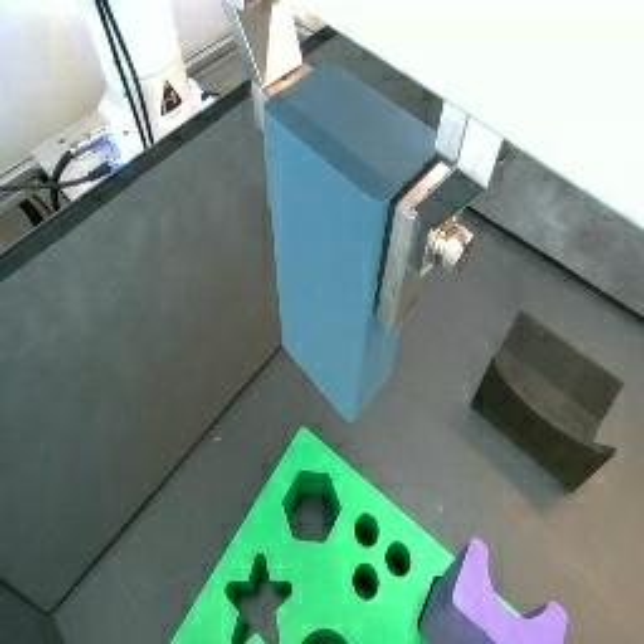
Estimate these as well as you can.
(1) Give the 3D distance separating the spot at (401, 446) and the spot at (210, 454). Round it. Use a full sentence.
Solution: The straight-line distance between the spot at (401, 446) and the spot at (210, 454) is 21 cm.
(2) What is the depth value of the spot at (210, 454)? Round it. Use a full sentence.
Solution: Looking through the camera, the spot at (210, 454) is about 44 cm away.
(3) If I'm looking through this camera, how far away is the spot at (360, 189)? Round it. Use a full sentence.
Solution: Seen from the camera, the spot at (360, 189) lies at a depth of 11 cm.
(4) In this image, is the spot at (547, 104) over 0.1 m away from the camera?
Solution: nope
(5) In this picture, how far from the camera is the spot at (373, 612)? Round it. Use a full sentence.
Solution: Relative to the camera, the spot at (373, 612) sits at a depth of 32 cm.
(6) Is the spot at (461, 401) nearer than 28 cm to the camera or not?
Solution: nope
